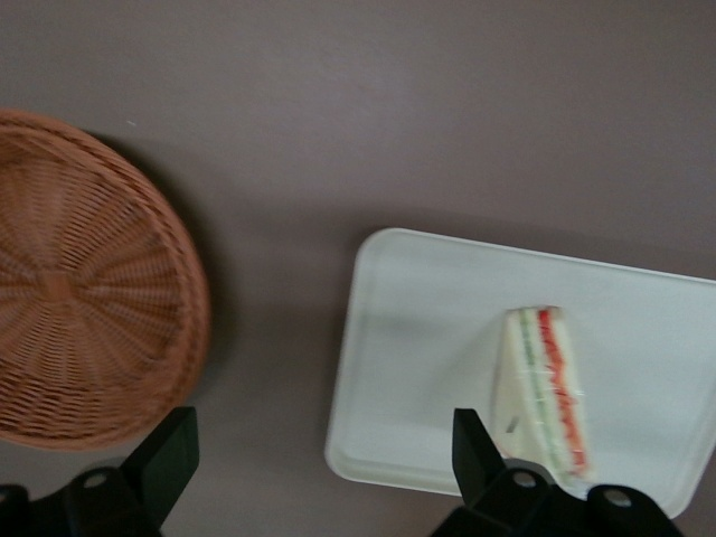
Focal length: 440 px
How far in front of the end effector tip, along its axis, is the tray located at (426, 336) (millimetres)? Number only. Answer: 240
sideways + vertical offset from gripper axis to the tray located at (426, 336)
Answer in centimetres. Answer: right 7.5, down 4.6
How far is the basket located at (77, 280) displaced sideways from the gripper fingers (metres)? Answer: left 0.240
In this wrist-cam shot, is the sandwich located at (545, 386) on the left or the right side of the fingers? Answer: right
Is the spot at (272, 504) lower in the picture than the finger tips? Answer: yes
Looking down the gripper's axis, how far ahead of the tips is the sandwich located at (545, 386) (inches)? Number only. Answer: 7.0
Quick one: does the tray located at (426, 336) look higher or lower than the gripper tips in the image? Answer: higher
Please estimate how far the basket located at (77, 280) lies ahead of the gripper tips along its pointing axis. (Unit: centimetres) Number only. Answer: 22.9
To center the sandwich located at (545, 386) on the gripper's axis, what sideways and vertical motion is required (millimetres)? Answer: right 163, down 69
